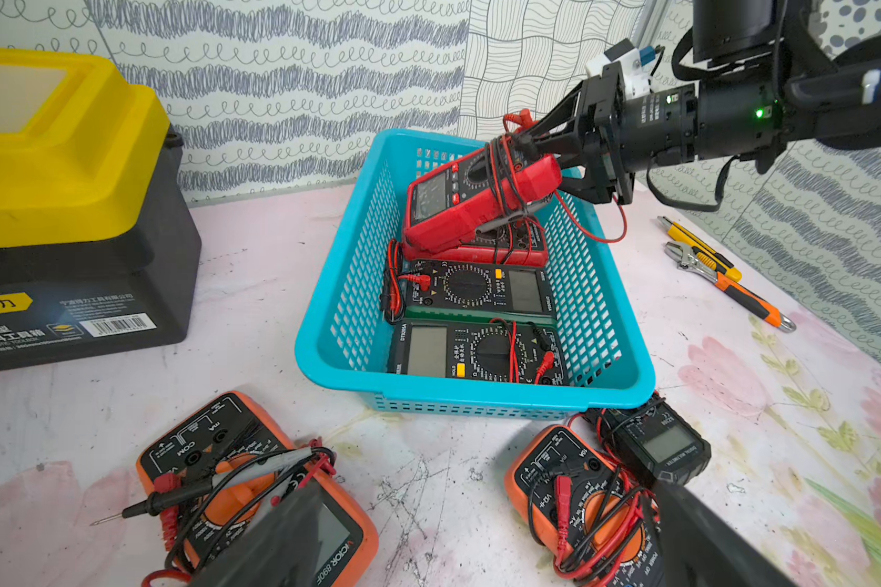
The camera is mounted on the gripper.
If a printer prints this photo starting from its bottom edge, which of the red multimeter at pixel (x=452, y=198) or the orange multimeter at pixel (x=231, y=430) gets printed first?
the orange multimeter
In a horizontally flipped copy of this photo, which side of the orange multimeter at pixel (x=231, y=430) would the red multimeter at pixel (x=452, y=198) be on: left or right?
left
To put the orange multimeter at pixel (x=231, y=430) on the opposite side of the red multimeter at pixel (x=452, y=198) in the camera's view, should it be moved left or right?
right
